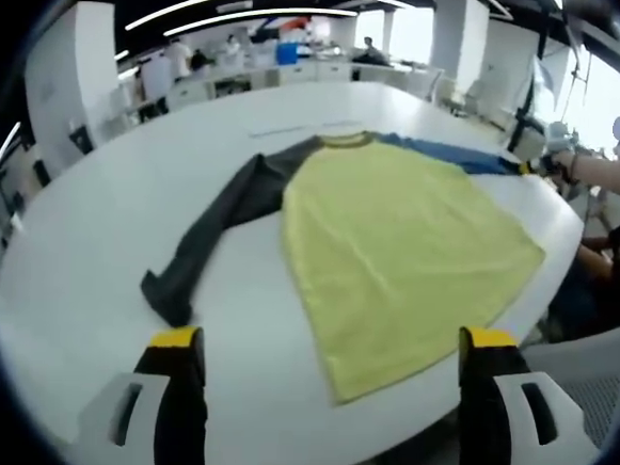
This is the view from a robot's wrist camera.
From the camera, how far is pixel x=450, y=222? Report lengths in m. Somewhere near 0.269m.
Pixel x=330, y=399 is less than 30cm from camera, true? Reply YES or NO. YES
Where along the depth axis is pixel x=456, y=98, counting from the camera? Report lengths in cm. Maybe 267.4cm.
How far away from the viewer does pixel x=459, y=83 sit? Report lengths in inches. Maybe 106.7in.
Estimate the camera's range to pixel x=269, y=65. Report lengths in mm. The camera is 1851mm from pixel x=269, y=65.
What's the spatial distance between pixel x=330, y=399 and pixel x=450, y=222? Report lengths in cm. Approximately 26.4cm.
